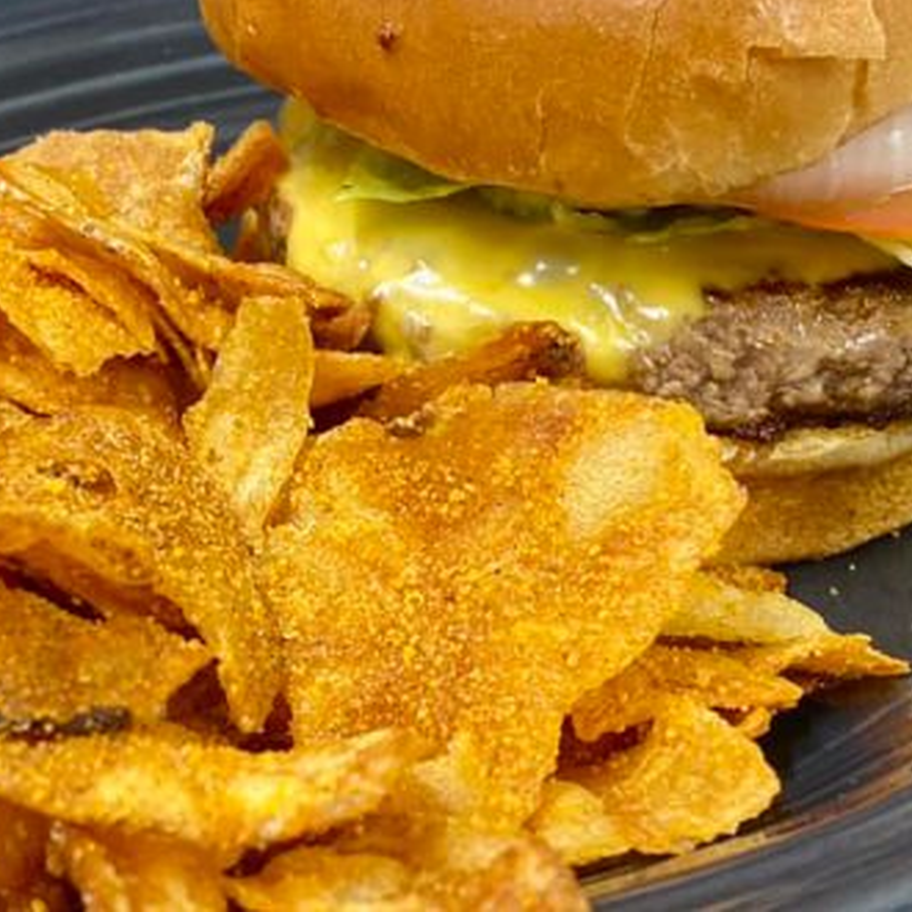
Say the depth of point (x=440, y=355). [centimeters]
36.1

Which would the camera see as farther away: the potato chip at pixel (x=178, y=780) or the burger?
burger

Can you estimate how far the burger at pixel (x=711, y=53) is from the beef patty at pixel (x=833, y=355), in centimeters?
4.1

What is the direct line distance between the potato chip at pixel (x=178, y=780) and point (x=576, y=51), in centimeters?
10.5

